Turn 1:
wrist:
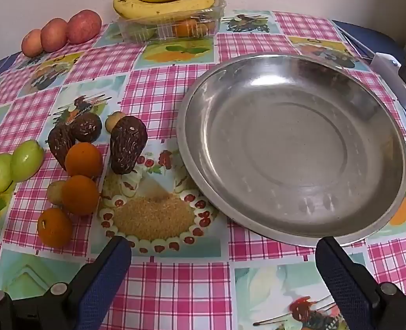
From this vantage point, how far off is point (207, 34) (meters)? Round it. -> 0.37
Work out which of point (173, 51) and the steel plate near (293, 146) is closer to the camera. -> steel plate near (293, 146)
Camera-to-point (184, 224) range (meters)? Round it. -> 0.20
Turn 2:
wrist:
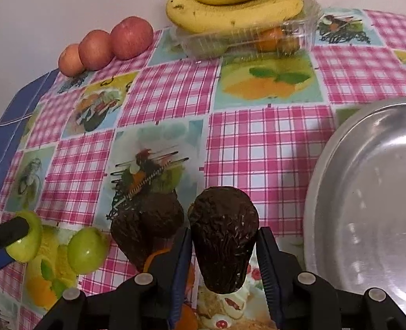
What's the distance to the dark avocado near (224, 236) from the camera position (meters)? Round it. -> 0.11
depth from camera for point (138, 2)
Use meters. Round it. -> 0.37
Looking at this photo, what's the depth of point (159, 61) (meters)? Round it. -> 0.35
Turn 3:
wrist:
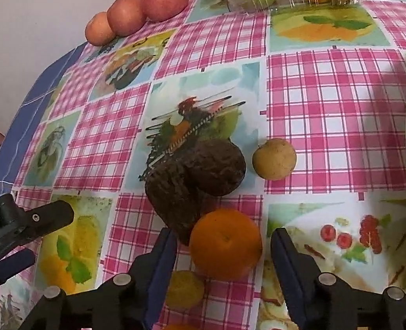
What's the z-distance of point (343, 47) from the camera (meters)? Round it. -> 0.16
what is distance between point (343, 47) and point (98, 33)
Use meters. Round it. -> 0.41
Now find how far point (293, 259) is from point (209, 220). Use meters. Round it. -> 0.05
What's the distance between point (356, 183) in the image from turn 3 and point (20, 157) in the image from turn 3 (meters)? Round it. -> 0.51
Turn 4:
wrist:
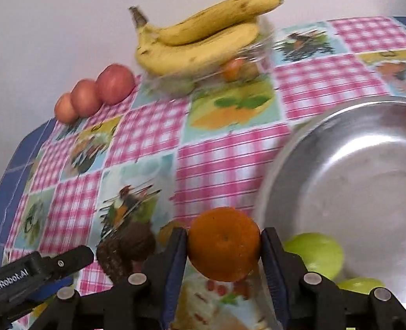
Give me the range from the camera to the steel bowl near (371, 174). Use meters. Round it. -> 0.17
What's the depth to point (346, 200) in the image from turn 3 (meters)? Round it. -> 0.12
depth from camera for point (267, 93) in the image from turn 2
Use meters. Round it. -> 0.24
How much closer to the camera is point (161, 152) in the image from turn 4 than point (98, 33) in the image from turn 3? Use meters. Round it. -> 0.09
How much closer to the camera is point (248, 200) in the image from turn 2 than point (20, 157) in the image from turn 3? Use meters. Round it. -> 0.25
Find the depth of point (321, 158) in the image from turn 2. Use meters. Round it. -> 0.16
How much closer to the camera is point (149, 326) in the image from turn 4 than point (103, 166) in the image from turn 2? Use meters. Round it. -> 0.21
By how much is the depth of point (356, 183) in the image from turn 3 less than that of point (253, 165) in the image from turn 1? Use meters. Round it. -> 0.10
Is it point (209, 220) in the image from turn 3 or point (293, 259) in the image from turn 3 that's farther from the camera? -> point (209, 220) in the image from turn 3
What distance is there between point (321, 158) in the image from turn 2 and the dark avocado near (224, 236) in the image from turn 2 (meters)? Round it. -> 0.10
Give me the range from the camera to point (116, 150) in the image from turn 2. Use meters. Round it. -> 0.27
